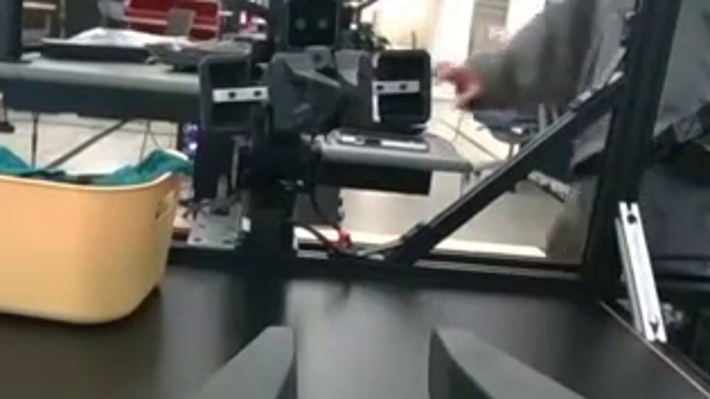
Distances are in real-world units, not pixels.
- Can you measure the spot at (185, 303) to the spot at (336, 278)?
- Straight line: 17.0 centimetres.
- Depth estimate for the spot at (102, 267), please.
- Approximately 56.0 centimetres.
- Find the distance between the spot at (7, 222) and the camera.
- About 53.5 centimetres from the camera.
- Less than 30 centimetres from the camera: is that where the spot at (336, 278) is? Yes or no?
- no
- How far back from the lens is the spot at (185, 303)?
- 63.6 centimetres, roughly.
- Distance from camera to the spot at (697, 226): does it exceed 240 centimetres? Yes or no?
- no
